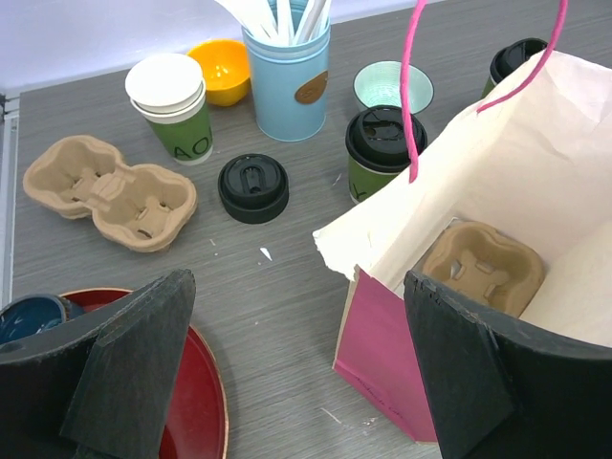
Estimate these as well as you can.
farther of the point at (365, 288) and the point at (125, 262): the point at (125, 262)
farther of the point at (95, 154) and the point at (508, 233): the point at (95, 154)
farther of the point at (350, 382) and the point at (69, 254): the point at (69, 254)
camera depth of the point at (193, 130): 470 mm
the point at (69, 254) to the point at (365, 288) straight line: 431 mm
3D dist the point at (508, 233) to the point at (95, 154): 500 mm
